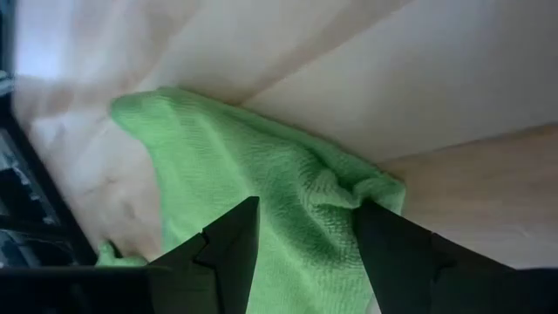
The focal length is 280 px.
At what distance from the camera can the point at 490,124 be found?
0.076m

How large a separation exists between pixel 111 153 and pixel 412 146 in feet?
0.882

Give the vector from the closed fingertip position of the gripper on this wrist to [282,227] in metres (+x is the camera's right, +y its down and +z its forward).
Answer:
(-0.009, 0.011, 0.017)

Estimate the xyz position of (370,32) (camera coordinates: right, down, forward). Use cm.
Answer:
(2.7, -3.9, 8.6)

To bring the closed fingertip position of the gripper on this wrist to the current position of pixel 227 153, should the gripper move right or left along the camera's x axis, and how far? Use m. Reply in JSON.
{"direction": "left", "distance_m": 0.036}

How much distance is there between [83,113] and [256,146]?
0.781ft

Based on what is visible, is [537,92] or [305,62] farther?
[305,62]

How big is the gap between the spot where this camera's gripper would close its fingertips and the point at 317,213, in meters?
0.005

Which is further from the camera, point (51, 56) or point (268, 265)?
point (51, 56)

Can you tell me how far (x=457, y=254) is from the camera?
6.3cm

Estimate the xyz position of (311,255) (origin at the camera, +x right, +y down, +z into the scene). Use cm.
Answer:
(1.3, 4.1, 12.0)

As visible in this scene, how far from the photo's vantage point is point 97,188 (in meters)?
0.343

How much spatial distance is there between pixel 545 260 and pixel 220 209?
0.136 m

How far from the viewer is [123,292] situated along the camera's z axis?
35mm

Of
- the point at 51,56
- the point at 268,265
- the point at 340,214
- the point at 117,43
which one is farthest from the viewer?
the point at 51,56

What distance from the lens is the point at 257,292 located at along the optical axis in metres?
0.162

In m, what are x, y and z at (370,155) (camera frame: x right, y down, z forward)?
(0.032, -0.001, 0.101)

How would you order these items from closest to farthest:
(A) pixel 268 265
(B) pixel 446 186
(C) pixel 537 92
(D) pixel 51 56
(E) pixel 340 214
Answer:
(C) pixel 537 92
(B) pixel 446 186
(E) pixel 340 214
(A) pixel 268 265
(D) pixel 51 56

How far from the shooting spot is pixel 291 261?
0.433ft

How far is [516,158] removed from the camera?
7.5 centimetres

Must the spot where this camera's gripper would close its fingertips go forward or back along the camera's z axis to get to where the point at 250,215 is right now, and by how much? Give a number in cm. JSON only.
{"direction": "back", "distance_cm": 2.1}

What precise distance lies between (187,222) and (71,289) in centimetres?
16.0

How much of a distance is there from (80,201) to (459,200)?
0.498 metres

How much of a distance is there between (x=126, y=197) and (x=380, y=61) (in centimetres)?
28.2

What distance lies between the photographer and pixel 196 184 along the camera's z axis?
6.47 inches

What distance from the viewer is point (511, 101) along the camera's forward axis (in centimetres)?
7.1

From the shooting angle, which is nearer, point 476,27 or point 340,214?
point 476,27
